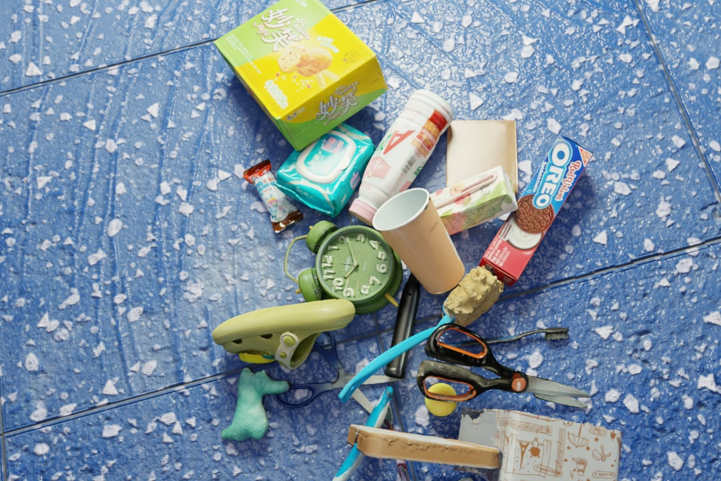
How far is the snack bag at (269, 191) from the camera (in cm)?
85.2
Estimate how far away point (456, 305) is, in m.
0.732
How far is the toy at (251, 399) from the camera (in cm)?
77.1
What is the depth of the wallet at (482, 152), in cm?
86.3
